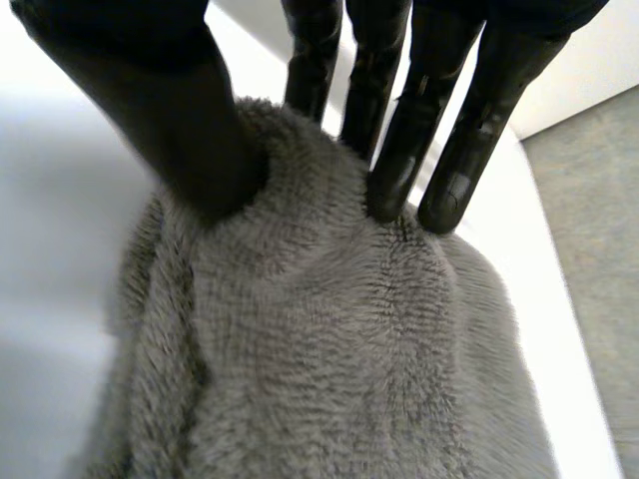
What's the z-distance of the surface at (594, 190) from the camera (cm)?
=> 69.5 cm, roughly.
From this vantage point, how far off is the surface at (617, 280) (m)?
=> That's 0.611 m.
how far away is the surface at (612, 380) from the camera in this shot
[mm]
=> Close to 563 mm.
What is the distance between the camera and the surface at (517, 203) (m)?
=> Estimated at 0.594 m.
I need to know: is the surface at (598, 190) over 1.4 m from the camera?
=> No.
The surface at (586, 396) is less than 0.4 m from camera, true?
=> No.
